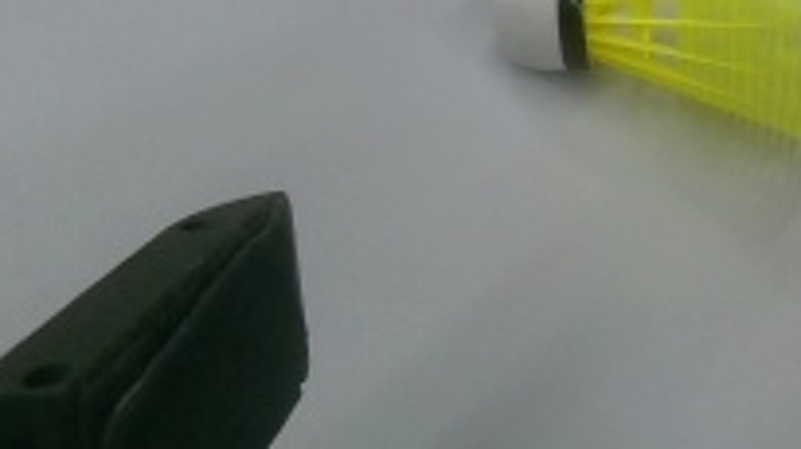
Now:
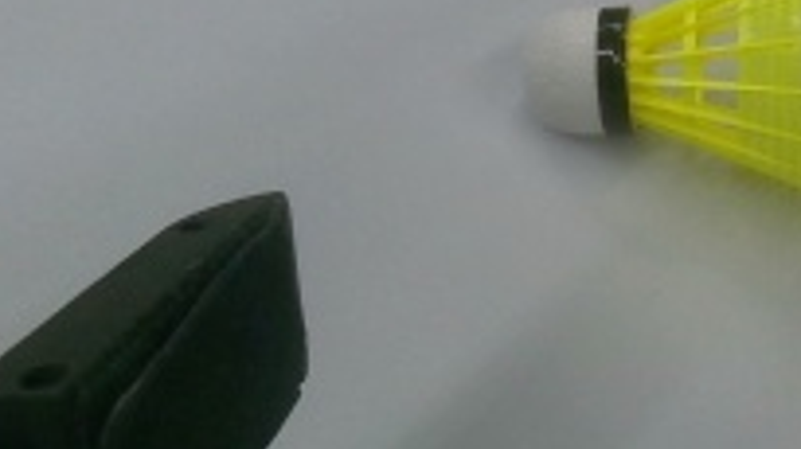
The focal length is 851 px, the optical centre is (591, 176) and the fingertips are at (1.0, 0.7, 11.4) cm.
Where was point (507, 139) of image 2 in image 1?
[479, 78]
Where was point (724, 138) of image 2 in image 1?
[668, 69]
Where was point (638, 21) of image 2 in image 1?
out of view
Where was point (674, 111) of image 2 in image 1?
[625, 46]
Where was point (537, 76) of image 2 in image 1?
[505, 18]
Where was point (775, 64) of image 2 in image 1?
[708, 3]
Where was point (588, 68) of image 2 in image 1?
[550, 10]
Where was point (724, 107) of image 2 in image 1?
[667, 42]
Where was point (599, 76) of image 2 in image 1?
[560, 17]
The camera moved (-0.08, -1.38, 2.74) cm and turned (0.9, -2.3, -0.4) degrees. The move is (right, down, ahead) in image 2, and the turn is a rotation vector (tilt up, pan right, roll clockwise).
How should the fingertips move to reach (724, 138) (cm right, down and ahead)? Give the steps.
In image 1: (668, 69)
Lens distortion: small
With the camera's turn undone = (668, 69) rotated by (-0.9, 2.3, 0.4) degrees = (703, 83)
Parallax in y = 83 - 138 = -55 px
Pixels from centre = 83 - 176 = -93 px
Depth = (focal length × move down - pixels from centre × move ahead) / parallax = (851 × (-1.38) - (-93) × 2.74) / (-55) = (-1174.38 - (-254.82)) / (-55) = -919.56 / (-55) = 16.7 cm
Right of the camera = (x - centre x) × depth / focal length = (724 - 591) × 16.7 / 851 = 2.6 cm
Down from the camera = (y - centre y) × depth / focal length = (138 - 176) × 16.7 / 851 = -0.7 cm
From the fingertips = (right, down, depth) - fingertips = (2.6, -0.7, 16.7) - (1.0, 0.7, 11.4) = (1.6, -1.4, 5.3) cm
If I closed now, would that point be between the fingertips? no
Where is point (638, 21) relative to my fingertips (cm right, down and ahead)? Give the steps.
In image 1: out of view, so can't triangulate
Estimated depth ≈ 17.5 cm
Right of the camera = (x - centre x) × depth / focal length = (638 - 591) × 17.5 / 851 = 1.0 cm
Down from the camera = (y - centre y) × depth / focal length = (21 - 176) × 17.5 / 851 = -3.2 cm
From the fingertips = (right, down, depth) - fingertips = (1.0, -3.2, 17.5) - (1.0, 0.7, 11.4) = (0.0, -3.9, 6.1) cm
If I closed now, would that point be between the fingertips? no
